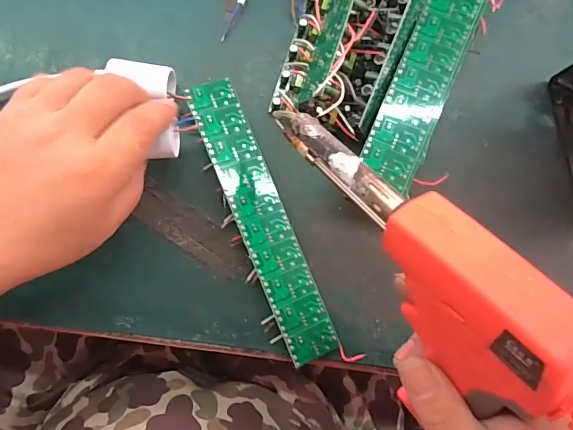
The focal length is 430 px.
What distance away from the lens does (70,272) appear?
0.308 metres

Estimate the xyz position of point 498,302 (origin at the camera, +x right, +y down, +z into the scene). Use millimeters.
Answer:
(73, 31, 152)

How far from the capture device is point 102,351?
0.421 m

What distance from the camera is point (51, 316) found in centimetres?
30.8

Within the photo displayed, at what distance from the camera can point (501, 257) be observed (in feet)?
0.532

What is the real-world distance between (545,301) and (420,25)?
228mm

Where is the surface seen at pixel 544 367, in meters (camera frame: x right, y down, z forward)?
(0.084, 0.050, 0.144)

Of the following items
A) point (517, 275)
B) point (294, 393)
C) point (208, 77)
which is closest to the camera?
point (517, 275)

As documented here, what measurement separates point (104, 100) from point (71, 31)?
0.459 ft

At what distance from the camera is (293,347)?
285mm

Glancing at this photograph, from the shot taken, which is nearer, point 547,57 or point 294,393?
point 547,57

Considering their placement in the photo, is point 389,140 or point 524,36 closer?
point 389,140

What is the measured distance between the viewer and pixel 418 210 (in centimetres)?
18.0

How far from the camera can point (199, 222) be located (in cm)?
30.7

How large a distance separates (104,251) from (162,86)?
12.5cm

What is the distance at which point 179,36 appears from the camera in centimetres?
32.2

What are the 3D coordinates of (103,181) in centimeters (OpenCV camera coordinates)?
(-9.6, -1.8, 22.0)

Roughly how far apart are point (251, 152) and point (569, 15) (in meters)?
0.275

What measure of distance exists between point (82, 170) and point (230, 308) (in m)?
0.144

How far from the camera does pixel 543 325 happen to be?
147 millimetres

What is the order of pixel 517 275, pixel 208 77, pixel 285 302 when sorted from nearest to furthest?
1. pixel 517 275
2. pixel 285 302
3. pixel 208 77

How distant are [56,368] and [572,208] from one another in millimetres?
475

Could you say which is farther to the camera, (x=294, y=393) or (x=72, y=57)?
(x=294, y=393)
